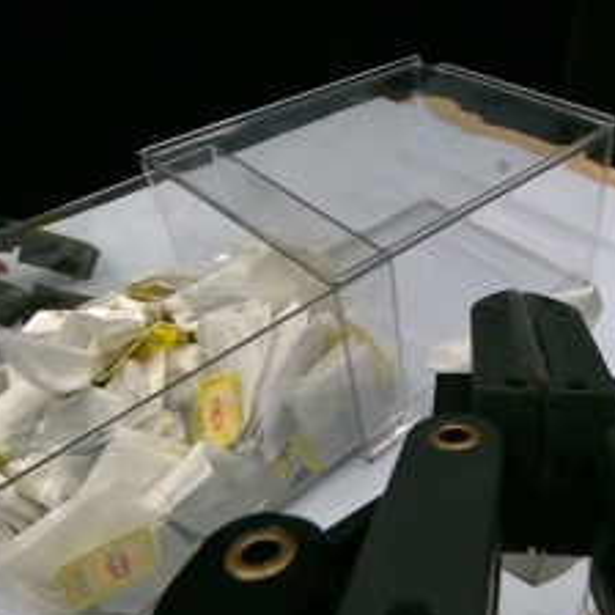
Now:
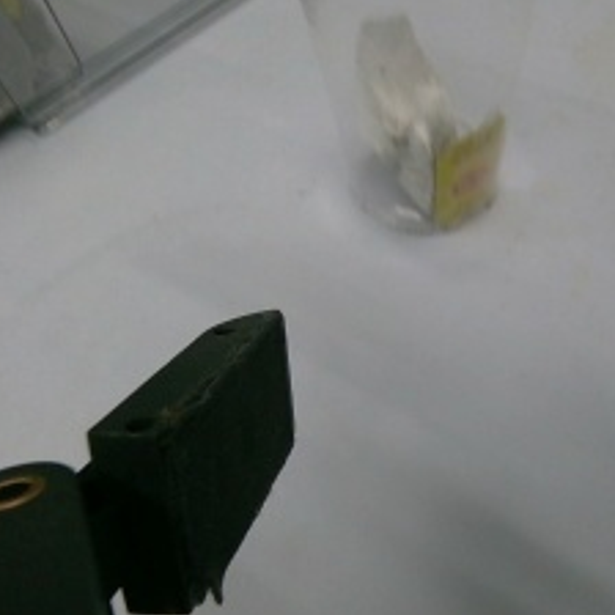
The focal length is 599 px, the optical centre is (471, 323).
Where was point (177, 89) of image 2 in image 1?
hidden
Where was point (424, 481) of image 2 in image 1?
out of view
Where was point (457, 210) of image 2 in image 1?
out of view
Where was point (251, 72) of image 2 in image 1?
hidden
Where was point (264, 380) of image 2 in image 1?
on the gripper
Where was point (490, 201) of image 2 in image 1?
out of view
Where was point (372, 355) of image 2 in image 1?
out of view
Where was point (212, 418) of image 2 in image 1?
on the gripper
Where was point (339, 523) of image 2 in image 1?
out of view
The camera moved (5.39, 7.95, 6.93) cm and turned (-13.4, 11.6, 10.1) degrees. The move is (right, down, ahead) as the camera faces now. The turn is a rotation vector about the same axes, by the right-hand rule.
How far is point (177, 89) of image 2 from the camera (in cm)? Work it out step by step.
Same point in image 1: hidden, so can't triangulate
Estimated depth ≈ 22.9 cm
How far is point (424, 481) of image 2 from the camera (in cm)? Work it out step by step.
Same point in image 1: out of view, so can't triangulate
Estimated depth ≈ 14.6 cm
